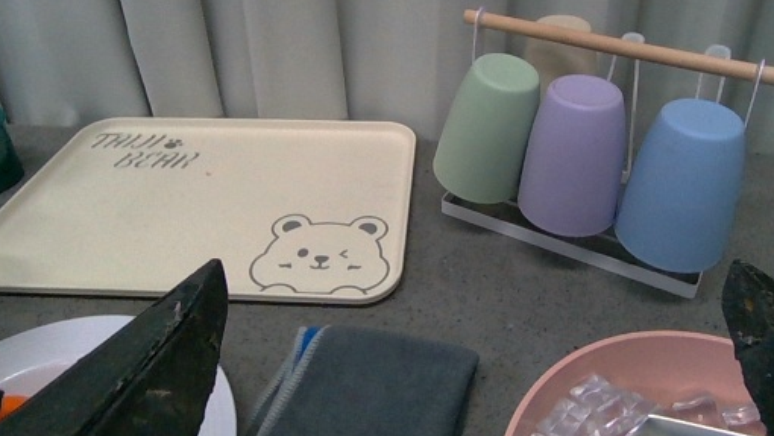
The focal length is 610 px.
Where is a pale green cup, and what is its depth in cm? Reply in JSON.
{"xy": [478, 161], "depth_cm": 48.5}
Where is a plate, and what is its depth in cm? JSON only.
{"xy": [26, 360], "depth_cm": 40.2}
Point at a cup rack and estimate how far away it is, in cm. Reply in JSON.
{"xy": [600, 252], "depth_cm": 49.8}
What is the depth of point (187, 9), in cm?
62.8
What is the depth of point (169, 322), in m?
0.079
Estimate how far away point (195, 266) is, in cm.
51.2
